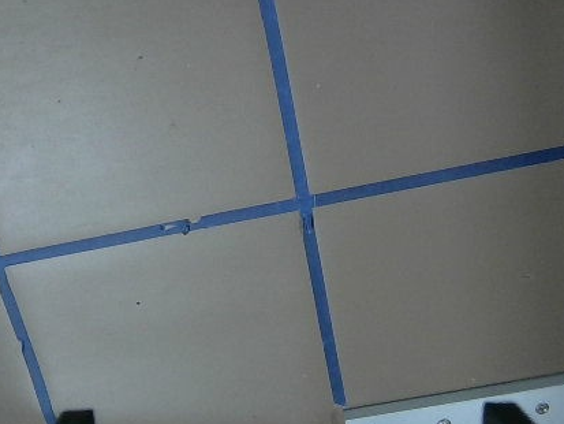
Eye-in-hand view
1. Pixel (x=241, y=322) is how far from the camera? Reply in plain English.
The depth of pixel (x=241, y=322) is 51.7 cm.
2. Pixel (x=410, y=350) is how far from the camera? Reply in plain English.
The depth of pixel (x=410, y=350) is 53.3 cm.
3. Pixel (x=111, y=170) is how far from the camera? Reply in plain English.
The depth of pixel (x=111, y=170) is 46.6 cm.
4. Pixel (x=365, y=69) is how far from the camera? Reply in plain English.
The depth of pixel (x=365, y=69) is 44.6 cm.
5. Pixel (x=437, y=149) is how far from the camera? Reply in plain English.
The depth of pixel (x=437, y=149) is 47.0 cm.
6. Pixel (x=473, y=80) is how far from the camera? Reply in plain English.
The depth of pixel (x=473, y=80) is 45.2 cm.
